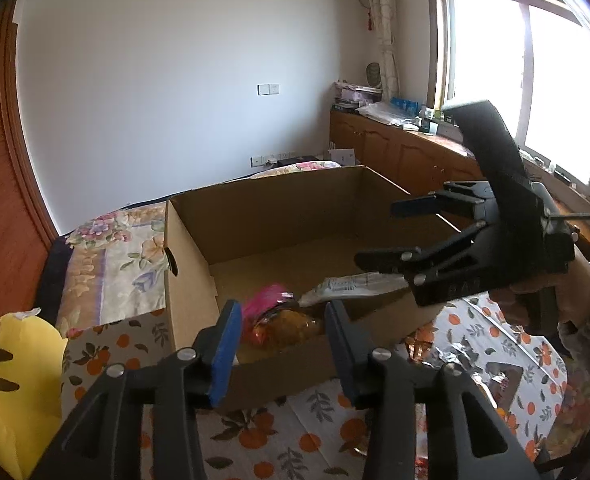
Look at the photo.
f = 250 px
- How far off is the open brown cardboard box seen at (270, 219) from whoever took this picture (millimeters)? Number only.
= 362
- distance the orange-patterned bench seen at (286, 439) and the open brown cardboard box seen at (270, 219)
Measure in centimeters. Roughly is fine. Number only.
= 29
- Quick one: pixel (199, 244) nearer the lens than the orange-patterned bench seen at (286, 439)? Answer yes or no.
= No
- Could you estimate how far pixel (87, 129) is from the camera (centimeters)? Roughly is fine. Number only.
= 114
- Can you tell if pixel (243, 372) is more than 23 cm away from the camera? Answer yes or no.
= No
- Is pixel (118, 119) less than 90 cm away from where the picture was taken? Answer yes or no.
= No
